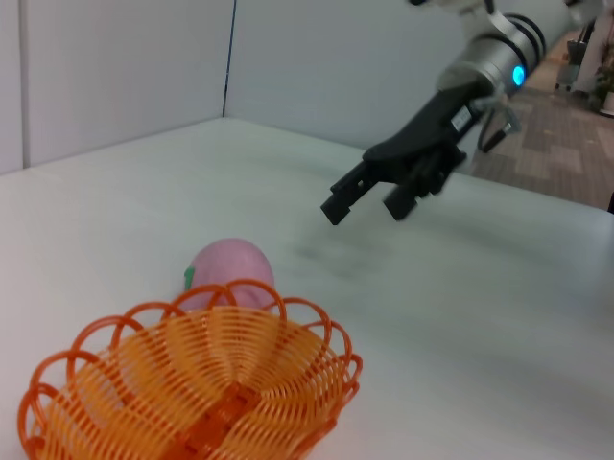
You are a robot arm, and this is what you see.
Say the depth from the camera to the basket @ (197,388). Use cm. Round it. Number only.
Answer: 29
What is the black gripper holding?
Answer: The black gripper is not holding anything.
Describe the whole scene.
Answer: An orange woven basket with a looped rim sits on a white table, with a round pink object with a bit of green just behind it. A robot arm with a black gripper reaches in from the upper right. Pale panels stand behind the table, and a floor is visible in the far background.
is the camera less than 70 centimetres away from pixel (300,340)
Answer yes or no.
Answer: yes
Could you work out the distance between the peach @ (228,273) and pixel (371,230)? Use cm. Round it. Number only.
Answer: 24
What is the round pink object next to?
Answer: The orange woven basket
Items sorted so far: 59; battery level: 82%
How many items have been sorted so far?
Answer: 59 items have been sorted so far.
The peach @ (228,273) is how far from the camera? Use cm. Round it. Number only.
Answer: 35
